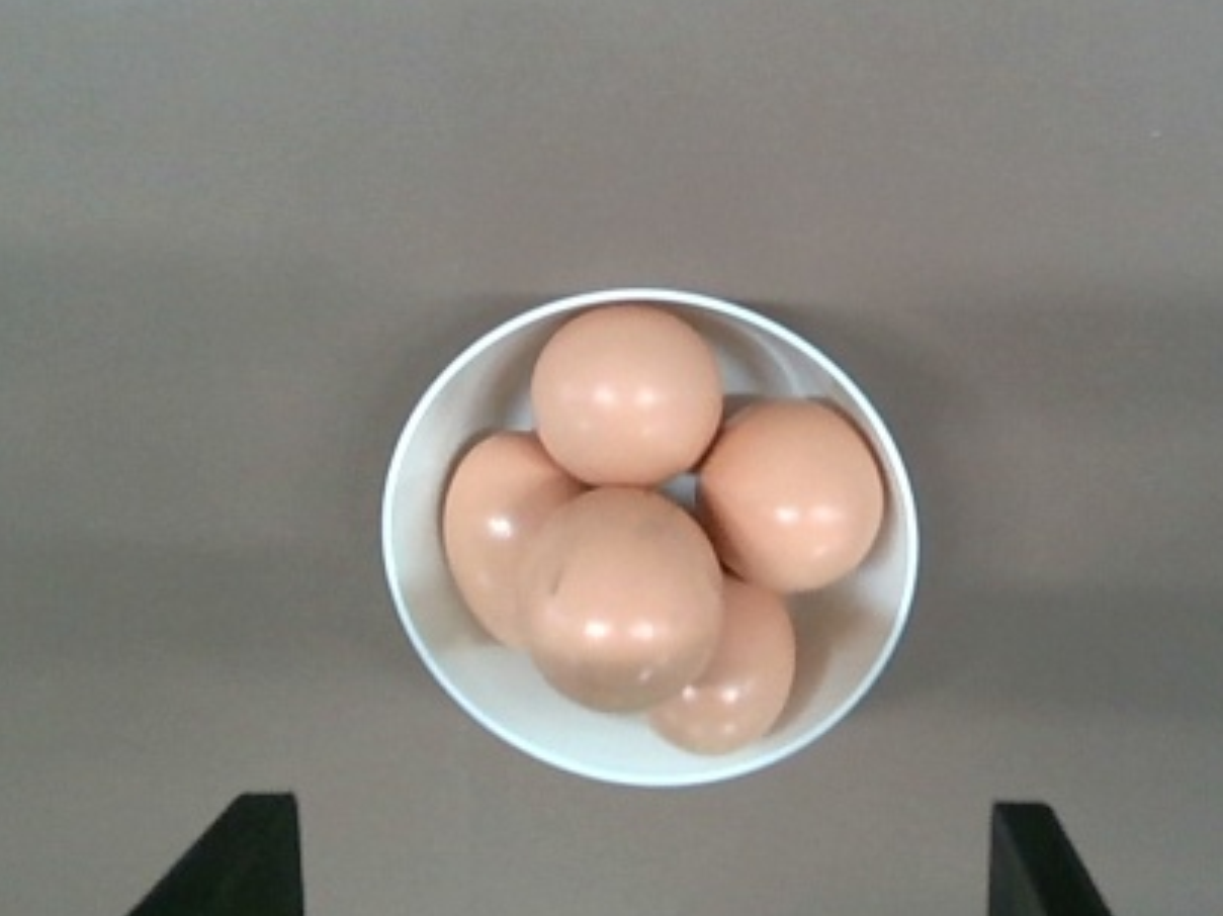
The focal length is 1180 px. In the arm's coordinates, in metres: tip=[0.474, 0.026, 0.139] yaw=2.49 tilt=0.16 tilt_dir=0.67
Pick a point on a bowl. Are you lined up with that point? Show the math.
Bowl: at (851, 623)
Spot straight below the gripper: (687, 610)
Error right in the image ≈ 0.035 m
Error up in the image ≈ -0.021 m
Image right, in the arm's axes = (cos(yaw), sin(yaw)) = (cos(2.49), sin(2.49)) = (-0.795, 0.606)
Image up, in the arm's axes = (-sin(yaw), cos(yaw)) = (-0.606, -0.795)
Move = error right × image right + error up × image up = 0.035 × (-0.795, 0.606) + (-0.021) × (-0.606, -0.795) = (-0.015, 0.038) m
New position = tip + move = (0.474, 0.026) + (-0.015, 0.038) = (0.459, 0.064) m
Distance to move = √((-0.015)² + 0.038²) = 0.041 m
Lined up (within 0.02 m)? 0.041 ≥ 0.02, so no
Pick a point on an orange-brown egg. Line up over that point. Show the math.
Orange-brown egg: at (790, 477)
Spot straight below the gripper: (687, 610)
Error right in the image ≈ 0.020 m
Error up in the image ≈ 0.018 m
Image right, in the arm's axes = (cos(yaw), sin(yaw)) = (cos(2.49), sin(2.49)) = (-0.795, 0.606)
Image up, in the arm's axes = (-sin(yaw), cos(yaw)) = (-0.606, -0.795)
Move = error right × image right + error up × image up = 0.020 × (-0.795, 0.606) + 0.018 × (-0.606, -0.795) = (-0.027, -0.002) m
New position = tip + move = (0.474, 0.026) + (-0.027, -0.002) = (0.447, 0.024) m
Distance to move = √((-0.027)² + (-0.002)²) = 0.027 m
Lined up to begin with (within 0.02 m)? 0.027 ≥ 0.02, so no
